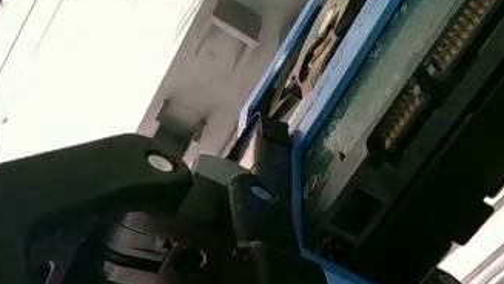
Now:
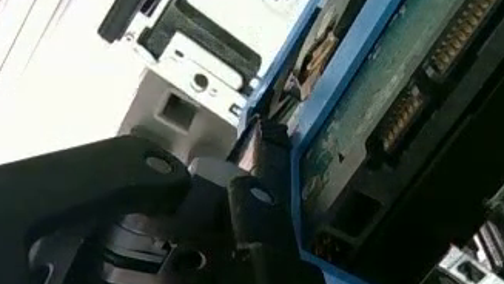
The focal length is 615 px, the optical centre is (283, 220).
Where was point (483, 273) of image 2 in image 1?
out of view
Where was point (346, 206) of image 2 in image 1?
moved
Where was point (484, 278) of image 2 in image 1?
out of view
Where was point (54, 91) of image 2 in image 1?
out of view
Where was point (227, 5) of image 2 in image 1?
out of view
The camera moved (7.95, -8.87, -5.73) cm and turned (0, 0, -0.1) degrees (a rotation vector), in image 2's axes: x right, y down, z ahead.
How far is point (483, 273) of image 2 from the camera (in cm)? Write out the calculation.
Match in image 1: out of view, so can't triangulate
Estimated depth ~ 38.4 cm
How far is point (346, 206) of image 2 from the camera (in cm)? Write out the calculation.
Match in image 1: it moved, so can't triangulate
Estimated depth ~ 12.7 cm
